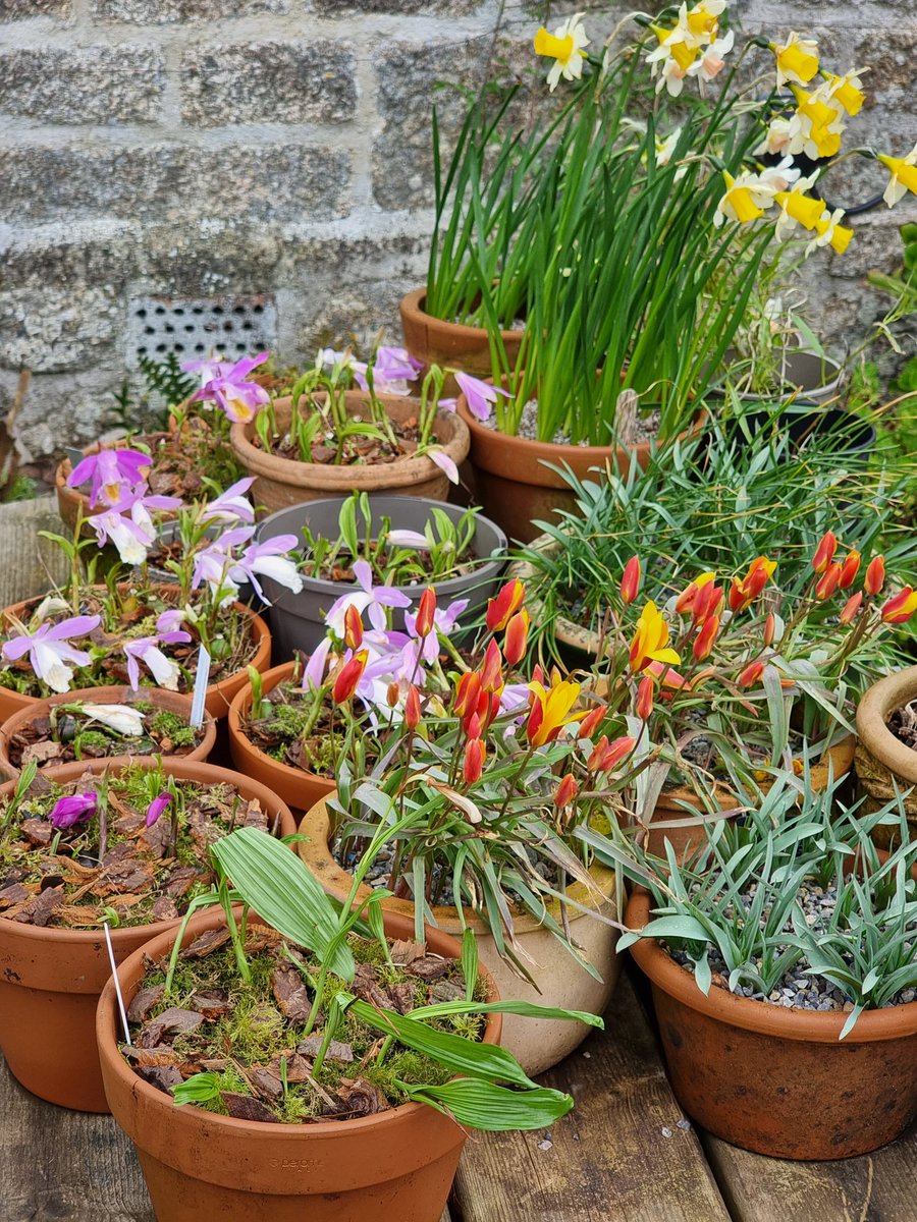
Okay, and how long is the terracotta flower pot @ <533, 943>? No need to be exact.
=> 0.3 m
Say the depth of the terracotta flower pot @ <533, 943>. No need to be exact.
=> 1.5 m
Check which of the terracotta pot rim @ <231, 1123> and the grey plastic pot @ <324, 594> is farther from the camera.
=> the grey plastic pot
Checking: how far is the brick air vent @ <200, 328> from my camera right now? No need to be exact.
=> 2.5 m
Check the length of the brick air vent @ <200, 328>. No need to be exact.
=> 0.2 m
